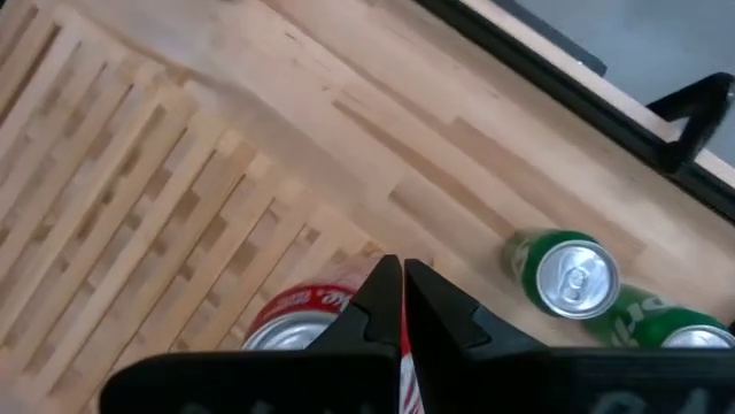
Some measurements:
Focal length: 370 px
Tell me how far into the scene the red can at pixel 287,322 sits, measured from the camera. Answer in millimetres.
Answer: 123 millimetres
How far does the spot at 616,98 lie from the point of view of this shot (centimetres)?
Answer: 35.5 centimetres
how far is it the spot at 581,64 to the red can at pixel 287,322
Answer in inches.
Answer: 14.8 inches
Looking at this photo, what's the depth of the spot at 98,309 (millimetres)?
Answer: 265 millimetres
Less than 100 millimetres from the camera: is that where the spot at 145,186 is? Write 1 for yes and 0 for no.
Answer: 0
